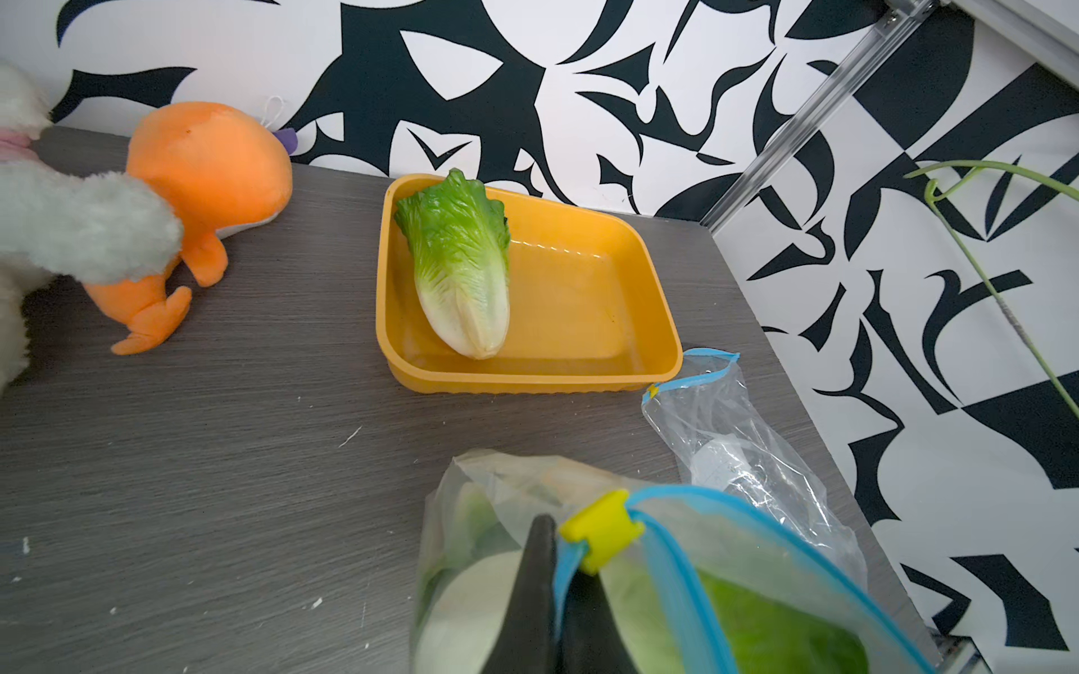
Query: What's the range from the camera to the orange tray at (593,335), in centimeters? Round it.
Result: 51 centimeters
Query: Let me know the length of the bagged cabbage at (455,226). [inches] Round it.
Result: 7 inches
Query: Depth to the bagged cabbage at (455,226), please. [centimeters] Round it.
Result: 36 centimeters
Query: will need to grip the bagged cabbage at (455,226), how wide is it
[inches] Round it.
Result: 4 inches
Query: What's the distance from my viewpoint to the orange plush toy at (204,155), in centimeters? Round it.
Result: 31 centimeters
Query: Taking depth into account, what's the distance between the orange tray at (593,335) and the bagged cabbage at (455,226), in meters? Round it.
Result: 0.23 meters
